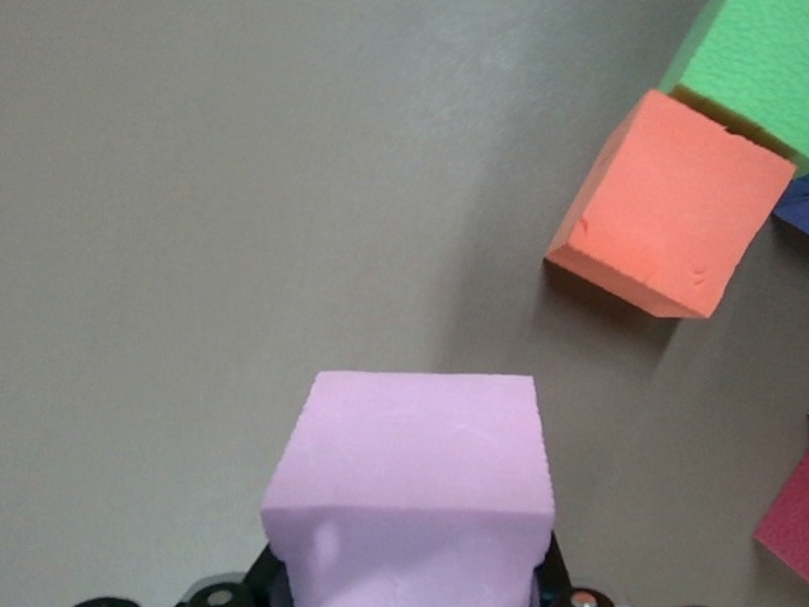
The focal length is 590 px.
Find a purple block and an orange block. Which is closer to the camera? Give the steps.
Purple block: at (407, 513), depth ≈ 12.4 cm
Orange block: at (677, 194), depth ≈ 20.8 cm
Compare the depths: 12.4 < 20.8
Closer to the camera: purple block
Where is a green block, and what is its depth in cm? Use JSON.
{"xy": [780, 58], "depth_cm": 20.3}
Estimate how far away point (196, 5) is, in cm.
26.0
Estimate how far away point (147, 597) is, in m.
0.282
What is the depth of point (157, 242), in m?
0.269
